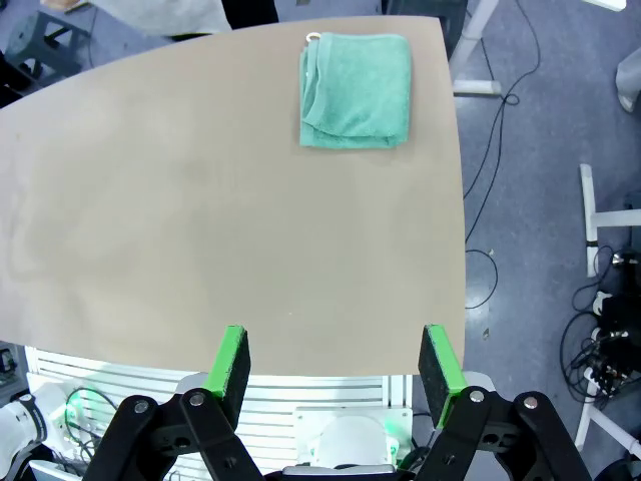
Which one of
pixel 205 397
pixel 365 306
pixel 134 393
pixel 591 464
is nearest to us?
pixel 205 397

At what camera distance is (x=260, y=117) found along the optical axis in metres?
0.56

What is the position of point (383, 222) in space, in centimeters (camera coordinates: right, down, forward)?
(9.2, -3.7, 54.2)

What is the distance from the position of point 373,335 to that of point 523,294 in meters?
1.12

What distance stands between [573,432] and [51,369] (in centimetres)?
216.2

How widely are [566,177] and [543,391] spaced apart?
96.3 centimetres

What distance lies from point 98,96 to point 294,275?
537 millimetres

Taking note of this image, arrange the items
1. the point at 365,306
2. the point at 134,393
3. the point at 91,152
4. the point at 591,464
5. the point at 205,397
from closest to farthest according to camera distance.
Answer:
1. the point at 205,397
2. the point at 365,306
3. the point at 91,152
4. the point at 134,393
5. the point at 591,464

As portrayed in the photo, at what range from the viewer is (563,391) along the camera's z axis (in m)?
1.34

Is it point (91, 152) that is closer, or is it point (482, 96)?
point (91, 152)

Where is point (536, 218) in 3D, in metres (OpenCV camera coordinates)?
(0.905, -0.122, 1.351)

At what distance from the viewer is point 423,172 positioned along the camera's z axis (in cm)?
53.4

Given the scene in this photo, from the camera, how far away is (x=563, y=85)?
1.31m

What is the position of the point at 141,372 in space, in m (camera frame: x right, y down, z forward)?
(-0.418, 0.288, 0.740)

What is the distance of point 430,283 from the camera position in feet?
1.76

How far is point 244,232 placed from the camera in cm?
56.3

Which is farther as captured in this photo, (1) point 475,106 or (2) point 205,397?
(1) point 475,106

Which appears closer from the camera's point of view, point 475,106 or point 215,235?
point 215,235

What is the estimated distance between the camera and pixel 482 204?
54.22 inches

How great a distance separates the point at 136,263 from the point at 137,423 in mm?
572

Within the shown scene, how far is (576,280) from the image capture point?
1332 mm

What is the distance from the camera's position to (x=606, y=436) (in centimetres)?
131.2

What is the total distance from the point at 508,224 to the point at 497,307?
0.34m
